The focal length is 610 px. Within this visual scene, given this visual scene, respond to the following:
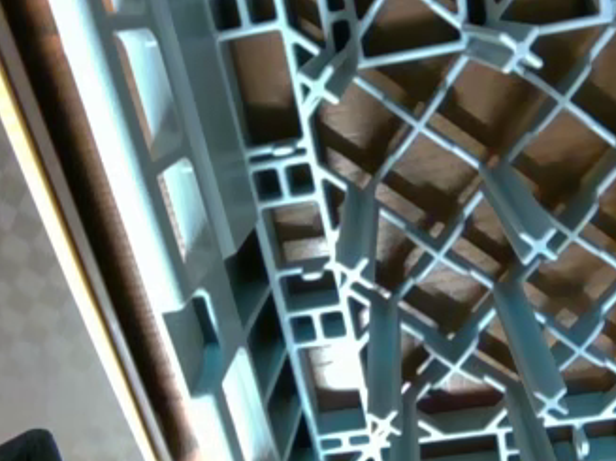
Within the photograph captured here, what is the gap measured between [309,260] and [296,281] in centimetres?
1.1

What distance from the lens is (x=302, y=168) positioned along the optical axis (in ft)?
0.826

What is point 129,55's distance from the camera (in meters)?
0.178

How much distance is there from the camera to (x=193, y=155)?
20.4 cm

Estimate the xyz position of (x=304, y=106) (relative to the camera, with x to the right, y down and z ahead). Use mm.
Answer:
(-1, -48, 239)

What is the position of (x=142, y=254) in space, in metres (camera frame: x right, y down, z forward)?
(-0.046, 0.007, 0.175)

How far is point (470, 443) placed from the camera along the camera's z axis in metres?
0.297

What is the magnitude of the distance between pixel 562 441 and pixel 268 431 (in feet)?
0.505

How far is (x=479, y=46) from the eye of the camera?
211mm

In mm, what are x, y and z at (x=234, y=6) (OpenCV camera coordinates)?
(-27, -84, 235)

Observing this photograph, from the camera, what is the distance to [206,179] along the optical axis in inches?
8.29

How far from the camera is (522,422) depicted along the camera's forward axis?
0.818 feet

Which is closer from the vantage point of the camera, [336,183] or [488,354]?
[336,183]

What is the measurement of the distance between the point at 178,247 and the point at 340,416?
153mm

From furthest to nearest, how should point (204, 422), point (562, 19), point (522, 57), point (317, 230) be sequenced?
1. point (317, 230)
2. point (562, 19)
3. point (204, 422)
4. point (522, 57)

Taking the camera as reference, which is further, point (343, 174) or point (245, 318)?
point (343, 174)

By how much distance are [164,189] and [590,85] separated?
169 millimetres

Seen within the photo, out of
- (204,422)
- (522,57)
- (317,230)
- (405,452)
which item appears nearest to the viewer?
(522,57)

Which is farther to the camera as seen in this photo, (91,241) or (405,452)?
(91,241)

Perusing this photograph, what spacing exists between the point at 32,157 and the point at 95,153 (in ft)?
0.090

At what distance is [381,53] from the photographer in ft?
0.770

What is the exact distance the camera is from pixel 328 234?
0.258m

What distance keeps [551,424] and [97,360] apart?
22.0 cm
